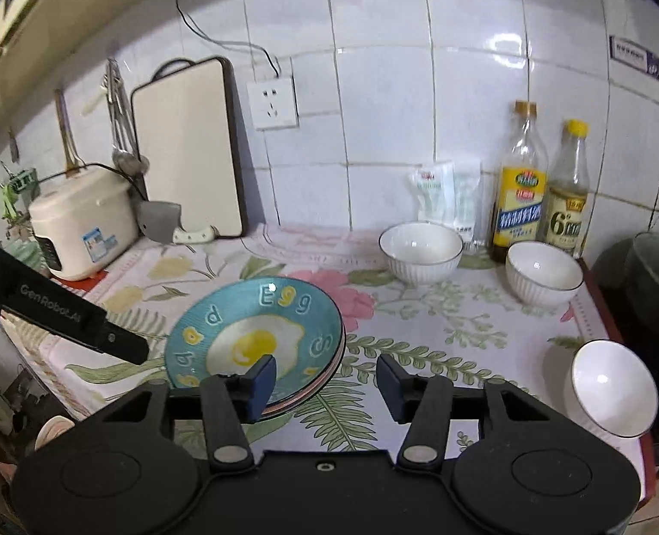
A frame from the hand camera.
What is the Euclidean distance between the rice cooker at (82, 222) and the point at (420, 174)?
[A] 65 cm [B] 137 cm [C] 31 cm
A

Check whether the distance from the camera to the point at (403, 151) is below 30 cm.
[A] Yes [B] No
B

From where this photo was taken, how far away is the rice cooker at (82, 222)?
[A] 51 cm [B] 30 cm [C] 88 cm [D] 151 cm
A

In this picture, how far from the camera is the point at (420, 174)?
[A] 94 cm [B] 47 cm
B

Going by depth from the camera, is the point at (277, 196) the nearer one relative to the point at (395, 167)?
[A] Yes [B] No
B

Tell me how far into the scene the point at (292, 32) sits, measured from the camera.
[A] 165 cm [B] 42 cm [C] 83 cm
B

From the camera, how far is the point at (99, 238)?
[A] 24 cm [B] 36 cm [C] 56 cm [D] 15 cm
C

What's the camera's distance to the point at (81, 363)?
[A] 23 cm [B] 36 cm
B

